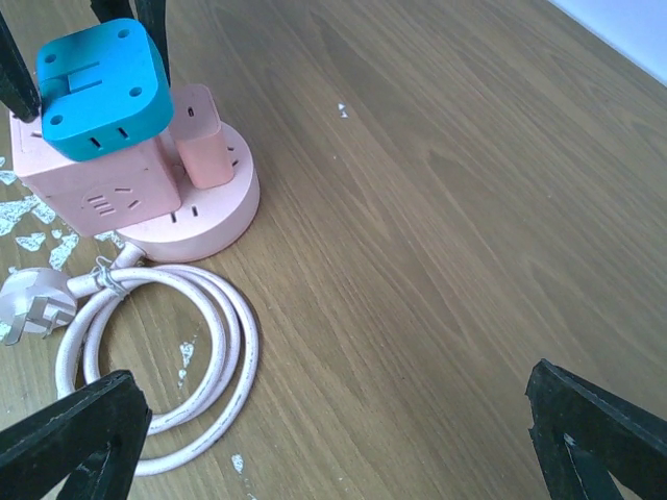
What is the up/down distance the TCP must travel in the tool frame to align with the small pink block at pixel [195, 129]?
(A) 3cm up (B) 3cm down
A
how far from the plug at pixel [38, 302] are the gripper tips right now
(A) 44cm (B) 97cm (C) 20cm
C
How much reach is still needed along the approach axis to get level with the small pink block at pixel [195, 129]?
(A) 9cm (B) 15cm
B
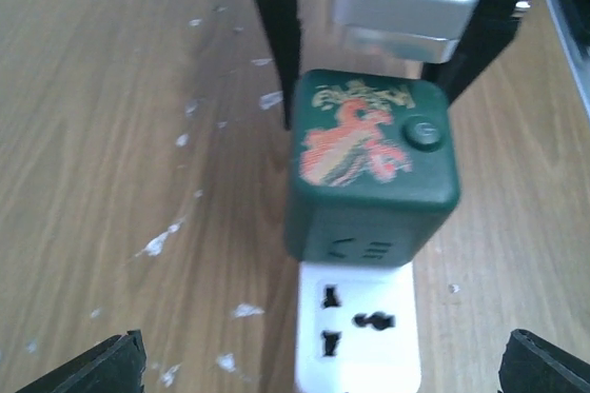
how far from the dark green cube socket at pixel [374, 180] are the gripper tips right now
(A) 6cm (B) 11cm
A
